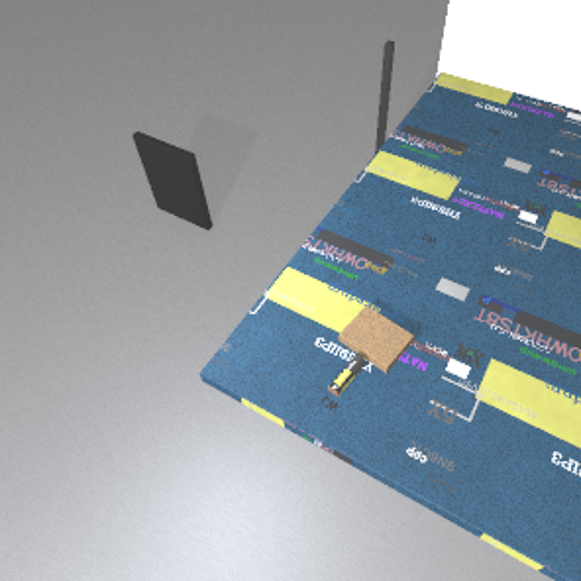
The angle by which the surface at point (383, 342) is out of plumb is 90 deg.
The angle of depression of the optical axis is 53 deg.
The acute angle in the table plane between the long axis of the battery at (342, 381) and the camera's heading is 45 deg.
